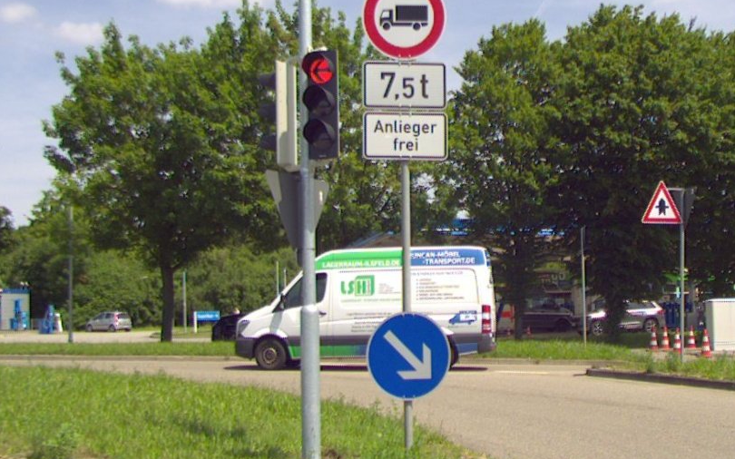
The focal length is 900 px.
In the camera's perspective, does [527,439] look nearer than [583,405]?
Yes

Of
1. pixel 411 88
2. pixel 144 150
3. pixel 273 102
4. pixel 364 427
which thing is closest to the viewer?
pixel 411 88

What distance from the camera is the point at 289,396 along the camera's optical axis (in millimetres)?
10413

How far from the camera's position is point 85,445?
24.3 feet

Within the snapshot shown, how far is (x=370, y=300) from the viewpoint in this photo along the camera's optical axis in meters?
19.2

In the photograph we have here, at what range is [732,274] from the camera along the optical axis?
3158 cm

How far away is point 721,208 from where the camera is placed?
31.9 m

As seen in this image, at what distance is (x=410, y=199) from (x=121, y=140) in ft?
37.4

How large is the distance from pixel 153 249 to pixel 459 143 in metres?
13.0

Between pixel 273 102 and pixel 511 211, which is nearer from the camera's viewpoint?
pixel 273 102

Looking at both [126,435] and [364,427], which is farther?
[364,427]

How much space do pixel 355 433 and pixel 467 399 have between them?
15.7ft

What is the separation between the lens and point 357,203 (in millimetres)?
29142

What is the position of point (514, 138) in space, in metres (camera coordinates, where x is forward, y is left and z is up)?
(29.79, -4.87, 2.88)

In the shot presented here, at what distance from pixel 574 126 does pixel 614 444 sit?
21.8 meters

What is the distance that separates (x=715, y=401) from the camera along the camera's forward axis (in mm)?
12119

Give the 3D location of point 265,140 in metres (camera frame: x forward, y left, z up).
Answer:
(7.72, 0.85, 0.72)

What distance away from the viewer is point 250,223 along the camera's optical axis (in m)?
30.1

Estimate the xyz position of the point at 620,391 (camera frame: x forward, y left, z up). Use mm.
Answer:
(13616, -3914, -2404)

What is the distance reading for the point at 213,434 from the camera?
7833mm

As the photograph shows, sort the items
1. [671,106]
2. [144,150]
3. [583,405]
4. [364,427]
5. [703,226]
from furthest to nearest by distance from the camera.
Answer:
[144,150], [703,226], [671,106], [583,405], [364,427]

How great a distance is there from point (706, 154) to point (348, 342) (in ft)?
49.4

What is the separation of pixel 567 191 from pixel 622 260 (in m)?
3.12
